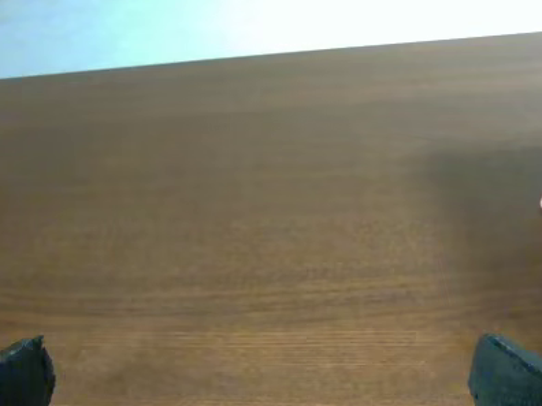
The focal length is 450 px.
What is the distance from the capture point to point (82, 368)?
0.869 ft

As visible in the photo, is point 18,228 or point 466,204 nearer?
point 466,204

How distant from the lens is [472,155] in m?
0.384

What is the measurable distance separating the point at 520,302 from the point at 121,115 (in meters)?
0.435

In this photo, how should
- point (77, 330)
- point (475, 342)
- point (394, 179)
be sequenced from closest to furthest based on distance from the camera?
1. point (475, 342)
2. point (77, 330)
3. point (394, 179)

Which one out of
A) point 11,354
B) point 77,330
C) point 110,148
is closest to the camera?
point 11,354

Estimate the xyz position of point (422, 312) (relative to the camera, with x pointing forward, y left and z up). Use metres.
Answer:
(0.271, -0.092, -0.067)

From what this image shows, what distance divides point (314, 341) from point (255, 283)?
59mm

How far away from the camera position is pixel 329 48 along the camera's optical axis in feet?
1.933

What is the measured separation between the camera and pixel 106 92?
1.848 ft

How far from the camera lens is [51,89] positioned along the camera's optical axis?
590 millimetres

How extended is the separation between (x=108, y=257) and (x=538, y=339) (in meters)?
0.288

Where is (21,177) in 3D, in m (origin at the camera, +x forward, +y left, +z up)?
(0.433, 0.247, 0.026)

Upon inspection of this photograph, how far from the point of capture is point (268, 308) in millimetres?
285

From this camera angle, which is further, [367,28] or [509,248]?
[367,28]

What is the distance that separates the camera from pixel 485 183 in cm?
35.4

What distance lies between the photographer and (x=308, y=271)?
1.001 feet

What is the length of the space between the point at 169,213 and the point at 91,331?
0.379 ft

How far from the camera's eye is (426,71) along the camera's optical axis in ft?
1.676

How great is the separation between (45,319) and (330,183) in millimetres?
236

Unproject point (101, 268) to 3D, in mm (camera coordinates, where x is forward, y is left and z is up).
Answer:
(326, 125, -49)

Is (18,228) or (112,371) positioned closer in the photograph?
(112,371)

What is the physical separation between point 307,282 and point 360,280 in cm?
3.5
